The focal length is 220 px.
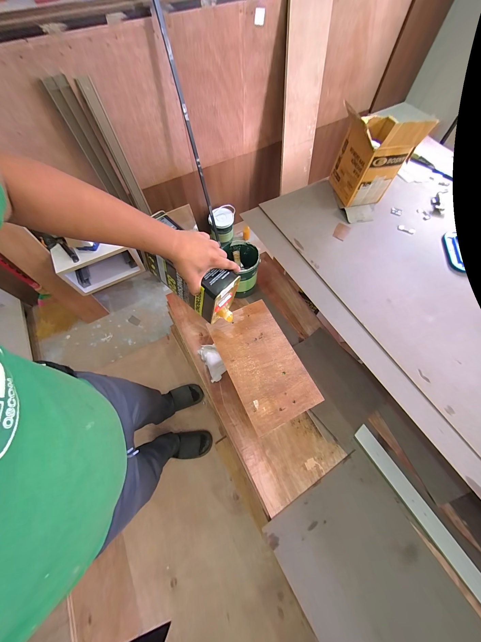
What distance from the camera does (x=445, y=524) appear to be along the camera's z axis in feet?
2.37

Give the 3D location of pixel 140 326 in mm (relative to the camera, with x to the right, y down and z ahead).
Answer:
(-634, 34, 1405)

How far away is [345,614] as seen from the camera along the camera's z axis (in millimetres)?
656

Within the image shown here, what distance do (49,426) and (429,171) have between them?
1598 millimetres

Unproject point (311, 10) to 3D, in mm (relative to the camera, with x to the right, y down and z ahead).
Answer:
(302, -1318, 939)

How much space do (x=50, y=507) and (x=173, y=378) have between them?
1058 millimetres

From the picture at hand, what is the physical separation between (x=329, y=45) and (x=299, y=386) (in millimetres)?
1642

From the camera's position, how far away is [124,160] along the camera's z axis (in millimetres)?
1119

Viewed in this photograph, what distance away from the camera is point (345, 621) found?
64.9 cm

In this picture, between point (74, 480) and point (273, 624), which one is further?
point (273, 624)

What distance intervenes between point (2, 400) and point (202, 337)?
32.24 inches

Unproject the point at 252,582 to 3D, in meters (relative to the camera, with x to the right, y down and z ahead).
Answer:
(0.050, 1.044, 0.881)

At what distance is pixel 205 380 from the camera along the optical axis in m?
0.95

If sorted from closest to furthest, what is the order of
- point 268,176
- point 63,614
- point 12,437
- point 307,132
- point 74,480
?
point 12,437
point 74,480
point 63,614
point 307,132
point 268,176

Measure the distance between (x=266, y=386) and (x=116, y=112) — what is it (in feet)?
4.29

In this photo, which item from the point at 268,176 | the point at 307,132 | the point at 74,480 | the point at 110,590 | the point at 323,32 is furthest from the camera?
the point at 268,176

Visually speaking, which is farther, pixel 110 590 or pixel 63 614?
pixel 110 590

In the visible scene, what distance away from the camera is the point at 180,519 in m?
0.99

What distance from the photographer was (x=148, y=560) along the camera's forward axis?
0.91m

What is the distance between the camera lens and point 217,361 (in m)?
0.95

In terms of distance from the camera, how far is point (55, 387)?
271 mm

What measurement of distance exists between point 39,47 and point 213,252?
1.08 m
